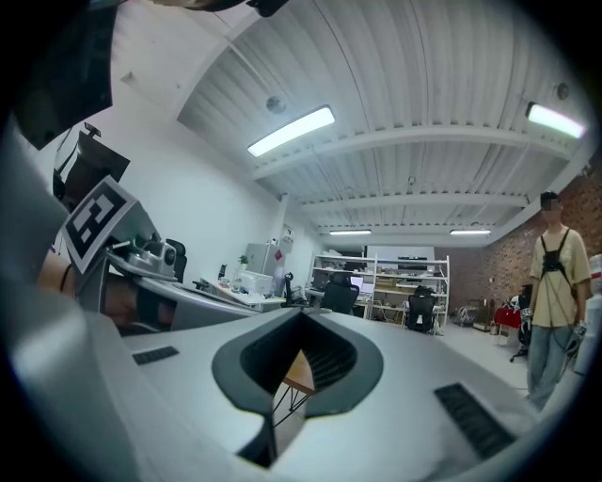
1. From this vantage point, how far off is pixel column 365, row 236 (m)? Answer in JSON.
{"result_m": 4.53}
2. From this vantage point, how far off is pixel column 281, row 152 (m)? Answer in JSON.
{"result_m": 2.18}
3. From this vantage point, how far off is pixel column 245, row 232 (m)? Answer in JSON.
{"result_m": 2.60}
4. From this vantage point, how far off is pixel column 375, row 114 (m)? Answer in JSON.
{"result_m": 1.25}
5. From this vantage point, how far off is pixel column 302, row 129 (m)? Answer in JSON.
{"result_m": 1.28}
